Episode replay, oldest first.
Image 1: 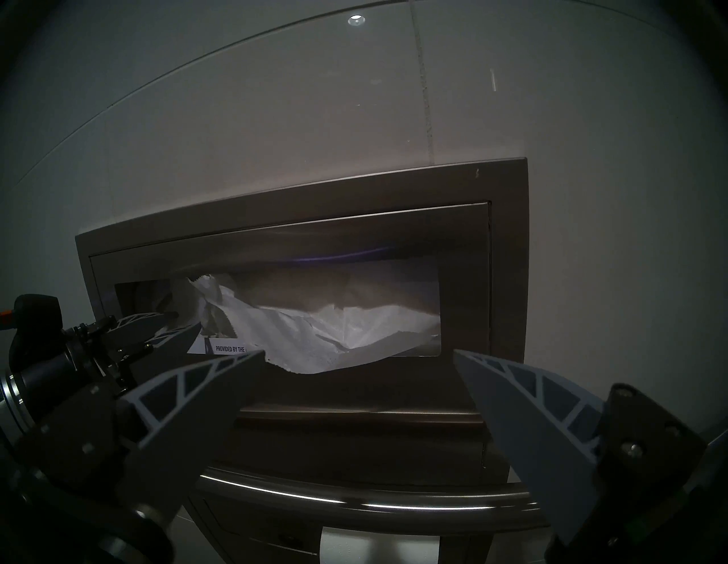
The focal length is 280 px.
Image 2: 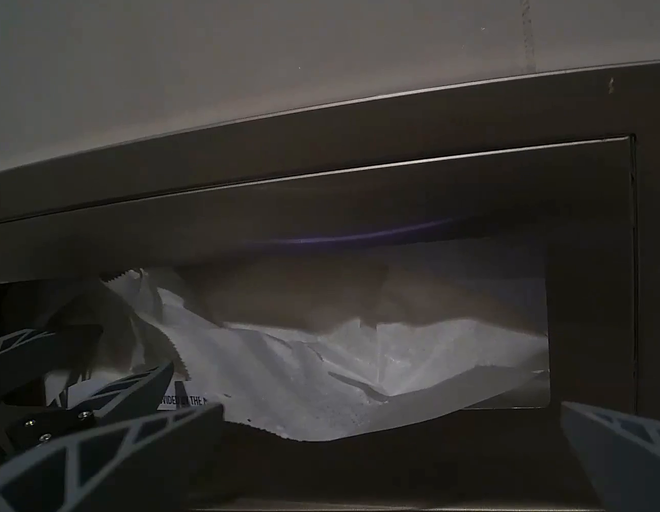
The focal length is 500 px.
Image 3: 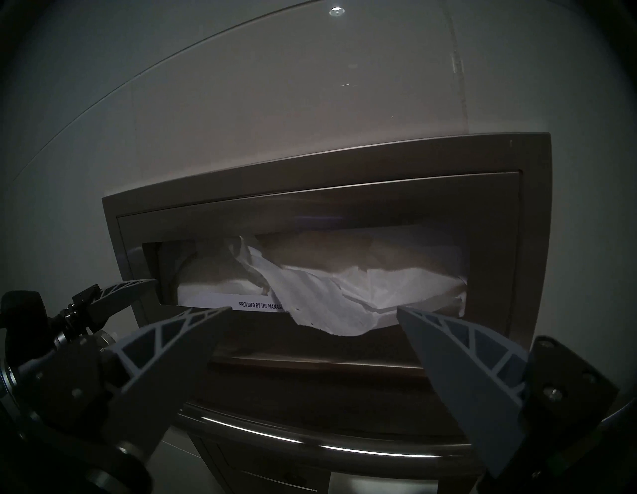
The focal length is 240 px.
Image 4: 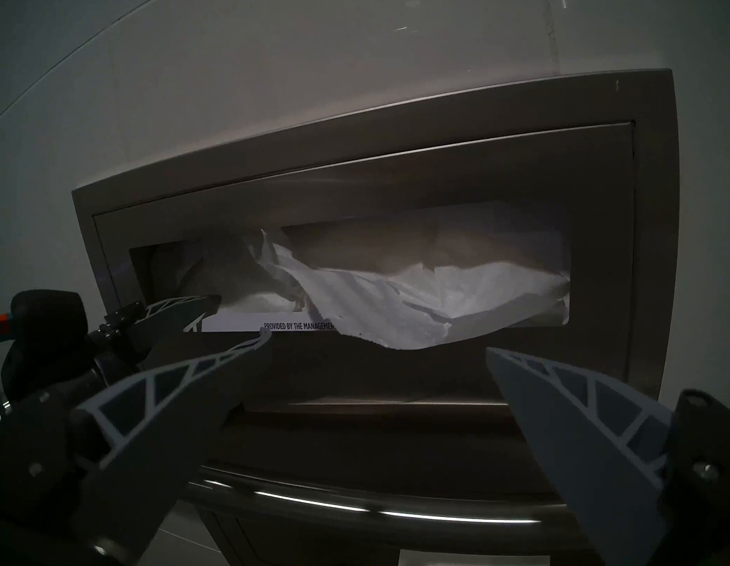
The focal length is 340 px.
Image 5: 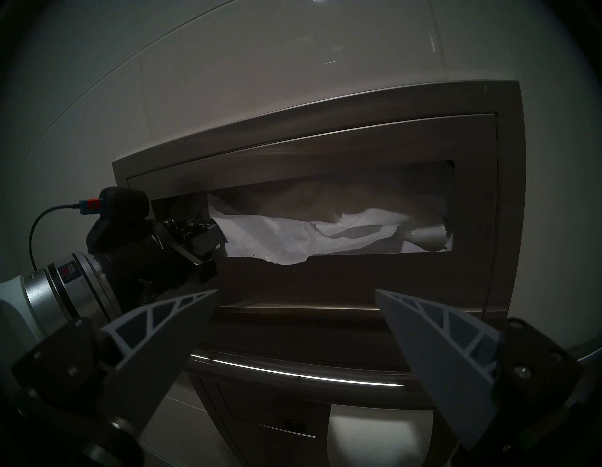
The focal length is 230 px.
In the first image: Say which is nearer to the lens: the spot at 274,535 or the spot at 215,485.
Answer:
The spot at 215,485
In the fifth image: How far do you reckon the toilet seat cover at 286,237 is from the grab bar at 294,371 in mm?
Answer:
132 millimeters
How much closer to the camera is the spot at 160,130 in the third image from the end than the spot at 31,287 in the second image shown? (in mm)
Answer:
87 millimeters
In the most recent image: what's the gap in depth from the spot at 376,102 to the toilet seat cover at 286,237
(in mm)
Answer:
71 millimeters
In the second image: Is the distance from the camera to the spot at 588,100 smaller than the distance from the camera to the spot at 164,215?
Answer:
Yes
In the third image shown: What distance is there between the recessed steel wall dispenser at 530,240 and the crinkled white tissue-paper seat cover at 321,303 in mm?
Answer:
159 millimeters
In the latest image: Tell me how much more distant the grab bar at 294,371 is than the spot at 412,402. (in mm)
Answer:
46 millimeters
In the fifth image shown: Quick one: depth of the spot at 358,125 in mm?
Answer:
176 millimeters
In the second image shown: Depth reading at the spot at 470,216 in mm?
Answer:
191 millimeters
